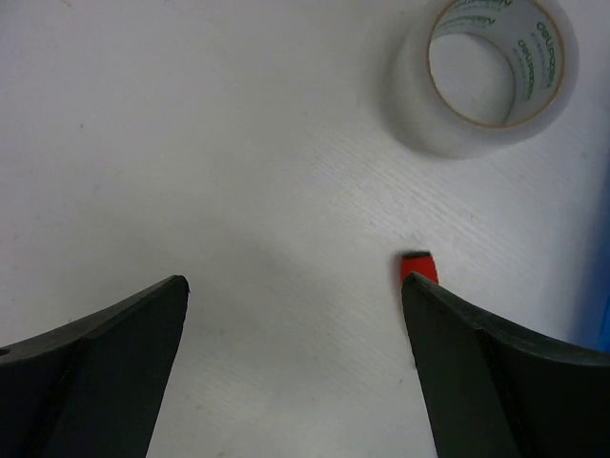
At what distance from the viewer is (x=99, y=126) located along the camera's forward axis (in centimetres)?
24.2

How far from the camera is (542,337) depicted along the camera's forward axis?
8.2cm

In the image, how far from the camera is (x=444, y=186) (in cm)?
25.4

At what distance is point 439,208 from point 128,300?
205 millimetres

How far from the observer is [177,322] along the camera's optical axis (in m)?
0.14

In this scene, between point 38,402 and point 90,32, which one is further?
point 90,32

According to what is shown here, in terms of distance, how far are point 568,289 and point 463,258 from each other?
0.259ft

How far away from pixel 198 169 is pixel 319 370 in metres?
0.15

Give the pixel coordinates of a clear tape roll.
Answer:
(496,66)

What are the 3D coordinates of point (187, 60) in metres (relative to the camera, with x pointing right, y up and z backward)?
(-0.078, 0.112, -0.244)

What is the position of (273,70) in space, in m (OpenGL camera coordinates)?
(-0.022, 0.106, -0.247)

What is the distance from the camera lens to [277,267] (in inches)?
9.82

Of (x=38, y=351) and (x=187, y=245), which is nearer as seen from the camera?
(x=38, y=351)

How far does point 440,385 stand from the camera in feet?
0.35

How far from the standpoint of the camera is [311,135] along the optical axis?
24.9 cm

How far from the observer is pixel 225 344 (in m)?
0.25

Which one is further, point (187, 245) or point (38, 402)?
point (187, 245)

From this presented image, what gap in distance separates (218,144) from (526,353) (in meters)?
0.22

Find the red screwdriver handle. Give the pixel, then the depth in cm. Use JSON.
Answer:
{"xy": [417, 263], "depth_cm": 24.1}
